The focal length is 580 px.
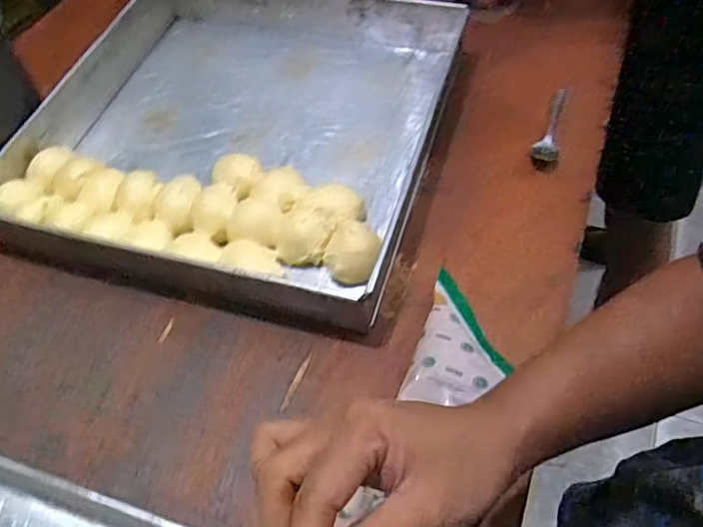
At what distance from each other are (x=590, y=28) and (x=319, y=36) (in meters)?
0.340

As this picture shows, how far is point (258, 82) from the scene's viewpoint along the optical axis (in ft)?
2.406

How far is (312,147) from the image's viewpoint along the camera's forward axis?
2.124 ft

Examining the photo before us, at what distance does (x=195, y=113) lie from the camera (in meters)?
0.716

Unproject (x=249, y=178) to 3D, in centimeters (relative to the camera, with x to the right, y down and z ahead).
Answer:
(-10.4, -8.7, 59.4)

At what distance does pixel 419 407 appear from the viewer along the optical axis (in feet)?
0.891

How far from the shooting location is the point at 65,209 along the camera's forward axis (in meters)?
0.579

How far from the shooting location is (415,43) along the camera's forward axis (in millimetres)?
726

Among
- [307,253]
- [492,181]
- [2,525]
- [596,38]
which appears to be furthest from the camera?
[596,38]

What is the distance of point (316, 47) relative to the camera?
751 millimetres

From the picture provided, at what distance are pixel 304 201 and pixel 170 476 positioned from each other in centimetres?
27.1

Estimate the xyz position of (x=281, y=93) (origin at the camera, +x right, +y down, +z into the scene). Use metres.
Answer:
(-0.086, -0.208, 0.713)

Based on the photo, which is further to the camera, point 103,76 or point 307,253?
point 103,76

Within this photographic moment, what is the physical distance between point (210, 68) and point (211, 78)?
1.9 cm

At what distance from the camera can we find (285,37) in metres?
0.757

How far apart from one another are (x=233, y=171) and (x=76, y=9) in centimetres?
60.4

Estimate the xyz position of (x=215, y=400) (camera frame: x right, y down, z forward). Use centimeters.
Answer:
(-11.3, 11.4, 48.5)

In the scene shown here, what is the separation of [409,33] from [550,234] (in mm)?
322

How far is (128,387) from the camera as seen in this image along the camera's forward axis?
1.632 feet

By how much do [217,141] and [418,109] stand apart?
0.236 meters

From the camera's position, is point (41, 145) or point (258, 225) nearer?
point (258, 225)

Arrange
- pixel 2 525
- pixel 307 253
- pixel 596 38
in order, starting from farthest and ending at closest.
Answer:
pixel 596 38
pixel 307 253
pixel 2 525

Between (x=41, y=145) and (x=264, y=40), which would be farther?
(x=264, y=40)
